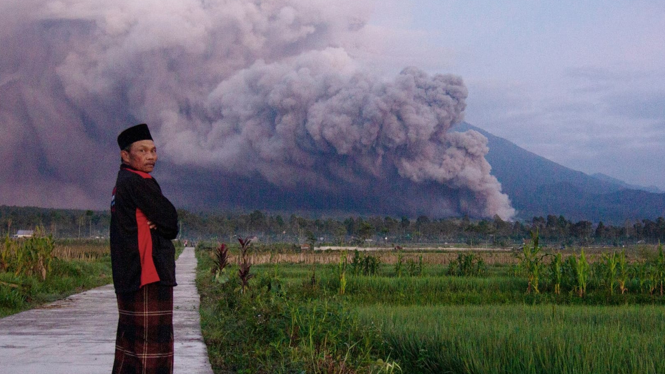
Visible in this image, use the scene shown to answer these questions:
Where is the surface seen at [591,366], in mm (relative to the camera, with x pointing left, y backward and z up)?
(-1763, -3966, -1226)

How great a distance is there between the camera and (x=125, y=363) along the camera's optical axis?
130 inches

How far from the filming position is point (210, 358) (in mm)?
5538

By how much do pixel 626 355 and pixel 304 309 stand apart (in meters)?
3.42

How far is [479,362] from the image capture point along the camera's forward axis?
14.0 feet

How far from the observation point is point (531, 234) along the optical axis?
14.9 m

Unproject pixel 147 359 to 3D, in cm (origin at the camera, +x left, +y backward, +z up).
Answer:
(101, -324, -94)

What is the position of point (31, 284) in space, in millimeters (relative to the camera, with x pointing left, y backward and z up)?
(5648, -11273, -1836)

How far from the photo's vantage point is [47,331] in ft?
23.0

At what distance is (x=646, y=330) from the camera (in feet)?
22.4

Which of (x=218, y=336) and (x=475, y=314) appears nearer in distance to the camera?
(x=218, y=336)

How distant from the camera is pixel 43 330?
7.07 m

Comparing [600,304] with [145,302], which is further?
[600,304]

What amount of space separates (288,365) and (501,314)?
4.76 meters

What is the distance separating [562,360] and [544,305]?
25.0ft

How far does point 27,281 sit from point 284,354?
26.6 feet

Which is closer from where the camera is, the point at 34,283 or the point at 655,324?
the point at 655,324

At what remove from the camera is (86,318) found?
8.34 m

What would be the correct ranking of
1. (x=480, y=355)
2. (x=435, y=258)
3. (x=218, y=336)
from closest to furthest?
(x=480, y=355) → (x=218, y=336) → (x=435, y=258)

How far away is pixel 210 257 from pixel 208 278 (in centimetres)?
670

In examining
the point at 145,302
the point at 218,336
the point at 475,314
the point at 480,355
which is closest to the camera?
the point at 145,302

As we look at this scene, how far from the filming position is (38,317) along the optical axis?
8.41 m

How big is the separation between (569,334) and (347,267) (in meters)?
15.9
